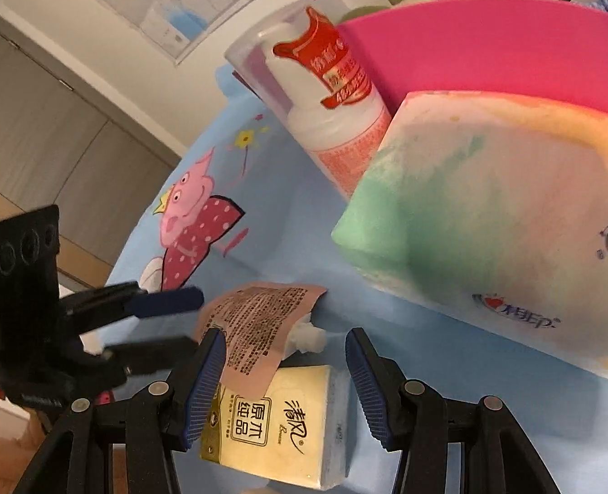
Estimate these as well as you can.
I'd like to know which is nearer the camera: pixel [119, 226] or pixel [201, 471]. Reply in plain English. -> Pixel [201, 471], it seems.
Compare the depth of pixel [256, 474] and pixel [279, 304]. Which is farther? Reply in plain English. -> pixel [279, 304]
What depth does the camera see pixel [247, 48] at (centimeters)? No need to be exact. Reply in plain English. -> 8 centimetres from the camera.
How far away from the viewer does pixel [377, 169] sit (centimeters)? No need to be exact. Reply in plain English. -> The depth is 9 centimetres.
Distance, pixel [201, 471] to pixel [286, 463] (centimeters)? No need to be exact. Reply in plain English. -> I'd say 9 centimetres.
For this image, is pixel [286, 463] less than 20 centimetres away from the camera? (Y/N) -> Y.
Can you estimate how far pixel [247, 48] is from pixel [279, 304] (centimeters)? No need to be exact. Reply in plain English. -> Close to 12 centimetres.
